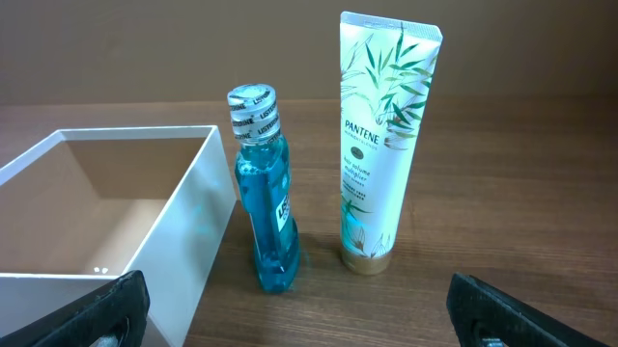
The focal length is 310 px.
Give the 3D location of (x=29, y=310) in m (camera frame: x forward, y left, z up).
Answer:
(0.209, 0.186, -0.093)

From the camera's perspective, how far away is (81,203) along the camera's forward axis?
370 mm

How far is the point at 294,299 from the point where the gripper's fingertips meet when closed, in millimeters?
195

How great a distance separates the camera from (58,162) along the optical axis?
1.111ft

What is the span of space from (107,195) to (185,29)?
1.100ft

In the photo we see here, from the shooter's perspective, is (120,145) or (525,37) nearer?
(120,145)

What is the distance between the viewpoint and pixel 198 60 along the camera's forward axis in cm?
59.5

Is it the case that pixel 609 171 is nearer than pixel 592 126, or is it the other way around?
pixel 609 171

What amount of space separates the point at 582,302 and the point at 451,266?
10.0cm

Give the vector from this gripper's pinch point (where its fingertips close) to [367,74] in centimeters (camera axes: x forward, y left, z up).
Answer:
(9.5, -3.7, 9.4)

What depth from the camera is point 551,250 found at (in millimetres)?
297

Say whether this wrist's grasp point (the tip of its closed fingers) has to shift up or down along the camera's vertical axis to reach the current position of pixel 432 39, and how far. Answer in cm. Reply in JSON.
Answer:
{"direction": "up", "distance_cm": 10.4}

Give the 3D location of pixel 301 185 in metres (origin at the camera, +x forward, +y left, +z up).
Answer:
(0.402, 0.006, -0.017)

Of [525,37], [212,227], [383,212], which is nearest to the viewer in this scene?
[383,212]

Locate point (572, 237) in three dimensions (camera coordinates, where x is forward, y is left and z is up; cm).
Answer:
(30.8, -26.5, -6.5)

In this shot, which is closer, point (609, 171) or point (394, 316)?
point (394, 316)

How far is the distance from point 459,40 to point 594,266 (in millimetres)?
395

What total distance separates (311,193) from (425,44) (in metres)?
0.250

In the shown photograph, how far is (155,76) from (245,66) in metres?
0.189

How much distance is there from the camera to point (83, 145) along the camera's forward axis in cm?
34.9

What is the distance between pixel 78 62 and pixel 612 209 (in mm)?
878

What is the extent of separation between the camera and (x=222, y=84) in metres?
0.620

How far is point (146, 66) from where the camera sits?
24.14 inches

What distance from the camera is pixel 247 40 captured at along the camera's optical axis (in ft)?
1.847

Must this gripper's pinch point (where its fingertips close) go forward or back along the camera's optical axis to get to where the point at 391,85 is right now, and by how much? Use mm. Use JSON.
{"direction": "forward", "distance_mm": 87}

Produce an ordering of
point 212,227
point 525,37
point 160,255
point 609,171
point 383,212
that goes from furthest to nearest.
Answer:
point 525,37, point 609,171, point 212,227, point 383,212, point 160,255

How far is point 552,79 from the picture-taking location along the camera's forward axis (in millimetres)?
548
